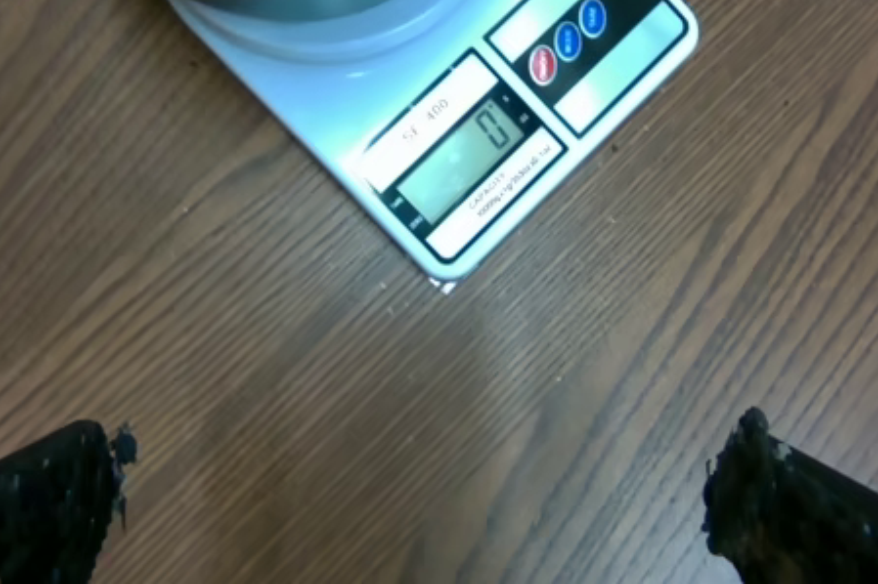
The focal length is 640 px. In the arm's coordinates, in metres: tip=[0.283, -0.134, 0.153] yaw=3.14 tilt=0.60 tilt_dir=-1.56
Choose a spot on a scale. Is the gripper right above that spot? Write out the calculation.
Scale: at (452, 94)
Going straight down, the gripper lands at: (425, 374)
Error right in the image ≈ 0.010 m
Error up in the image ≈ 0.109 m
Image right, in the arm's axes = (cos(yaw), sin(yaw)) = (cos(3.14), sin(3.14)) = (-1.000, 0.002)
Image up, in the arm's axes = (-sin(yaw), cos(yaw)) = (-0.002, -1.000)
Move = error right × image right + error up × image up = 0.010 × (-1.000, 0.002) + 0.109 × (-0.002, -1.000) = (-0.010, -0.109) m
Target = tip + move = (0.283, -0.134) + (-0.010, -0.109) = (0.273, -0.243) m
Length of the move = √((-0.010)² + (-0.109)²) = 0.109 m
Lined up (within 0.02 m)? 0.109 ≥ 0.02, so no
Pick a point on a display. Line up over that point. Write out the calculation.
Display: at (487, 135)
Going straight down, the gripper lands at: (425, 374)
Error right in the image ≈ 0.024 m
Error up in the image ≈ 0.093 m
Image right, in the arm's axes = (cos(yaw), sin(yaw)) = (cos(3.14), sin(3.14)) = (-1.000, 0.002)
Image up, in the arm's axes = (-sin(yaw), cos(yaw)) = (-0.002, -1.000)
Move = error right × image right + error up × image up = 0.024 × (-1.000, 0.002) + 0.093 × (-0.002, -1.000) = (-0.024, -0.093) m
Target = tip + move = (0.283, -0.134) + (-0.024, -0.093) = (0.259, -0.227) m
Length of the move = √((-0.024)² + (-0.093)²) = 0.096 m
Lined up before the move (within 0.02 m)? 0.096 ≥ 0.02, so no
